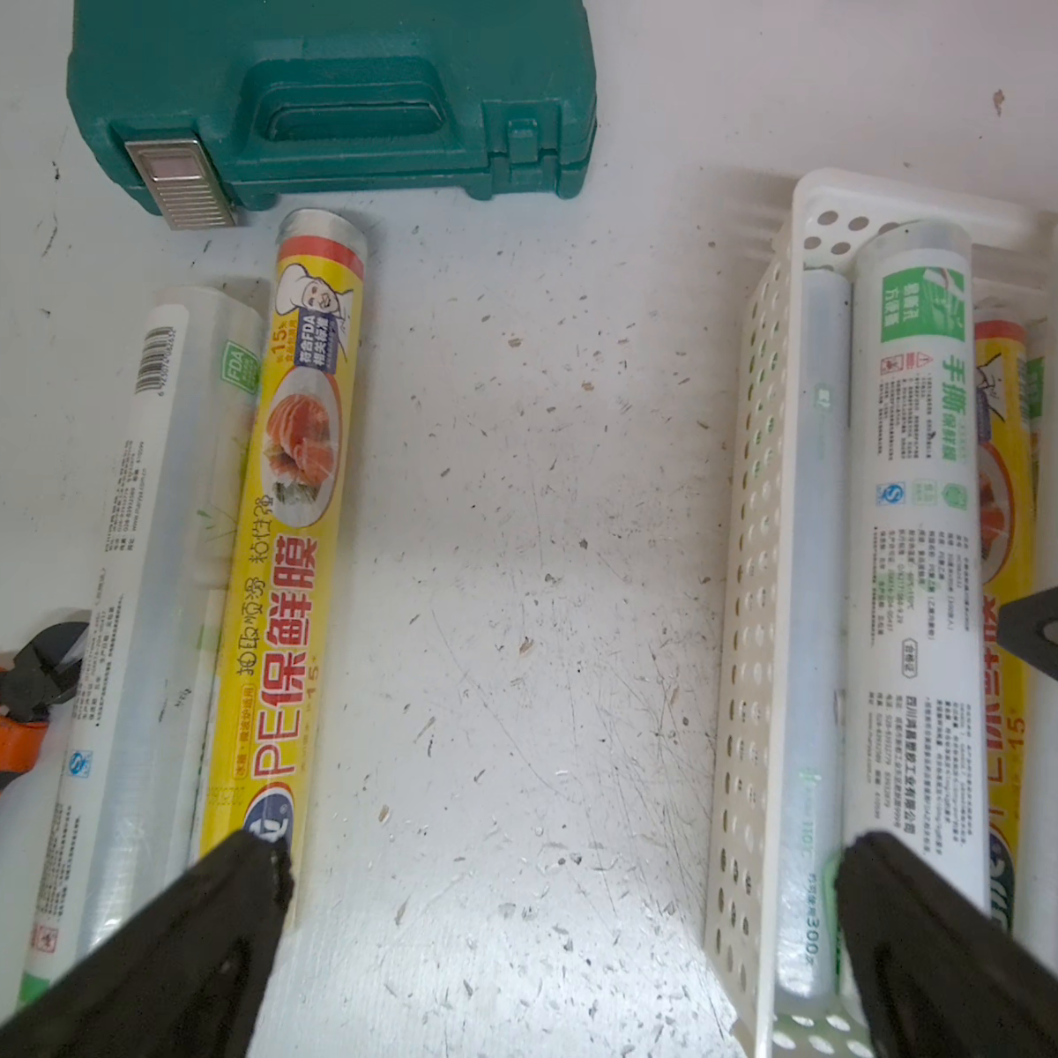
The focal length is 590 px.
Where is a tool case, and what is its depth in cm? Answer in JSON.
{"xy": [233, 100], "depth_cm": 27.1}
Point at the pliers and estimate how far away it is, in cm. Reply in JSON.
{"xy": [27, 689], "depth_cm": 24.9}
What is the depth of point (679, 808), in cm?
27.8
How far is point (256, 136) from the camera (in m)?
0.283
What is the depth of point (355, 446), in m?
0.297
